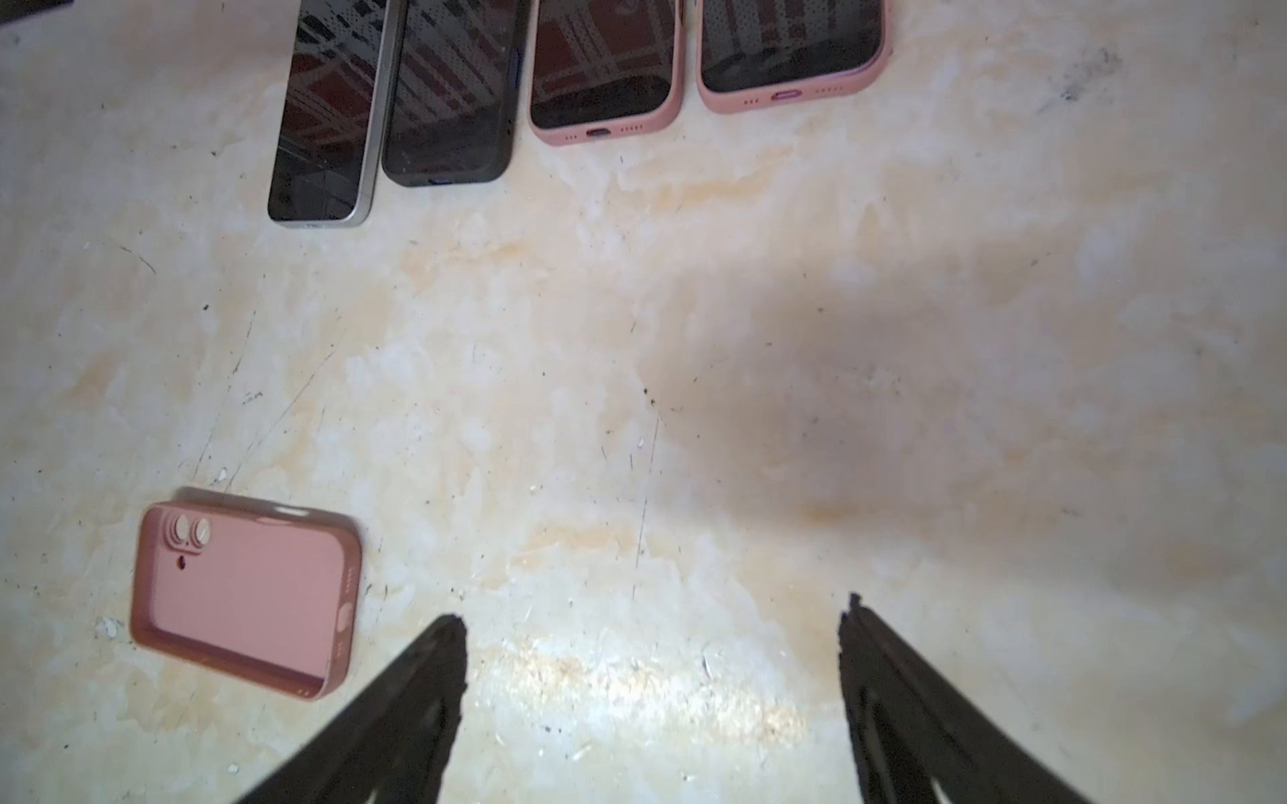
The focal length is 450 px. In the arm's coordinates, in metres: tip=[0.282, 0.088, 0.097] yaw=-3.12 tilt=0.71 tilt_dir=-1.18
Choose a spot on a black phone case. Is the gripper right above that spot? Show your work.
Black phone case: at (471, 174)
Spot straight below the gripper: (710, 574)
Gap right in the picture ≈ -0.111 m
Gap up in the picture ≈ 0.172 m
Picture right, in the arm's axes = (cos(yaw), sin(yaw)) = (cos(-3.12), sin(-3.12)) = (-1.000, -0.022)
Picture up, in the arm's axes = (-sin(yaw), cos(yaw)) = (0.022, -1.000)
Move = gap right · picture right + gap up · picture up = -0.111 · (-1.000, -0.022) + 0.172 · (0.022, -1.000) = (0.115, -0.170) m
Target = tip + move = (0.282, 0.088) + (0.115, -0.170) = (0.397, -0.082) m
Distance to move = √(0.115² + (-0.170)²) = 0.205 m
Lined up (within 0.02 m)? 0.205 ≥ 0.02, so no
